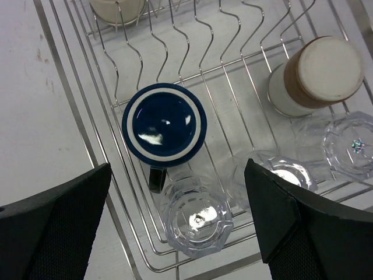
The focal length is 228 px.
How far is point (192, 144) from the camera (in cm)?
21.3
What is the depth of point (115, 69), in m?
0.331
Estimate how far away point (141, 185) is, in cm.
32.1
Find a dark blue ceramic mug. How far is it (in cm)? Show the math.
Pixel: (163, 125)
Edges: (135, 156), (193, 94)
Size in pixels = √((193 − 135)² + (156 − 94)²) = 85 px
Real size ≈ 8.0 cm
Depth = focal length × real size / size in pixels = 228 × 8.0 / 85 = 21.5 cm
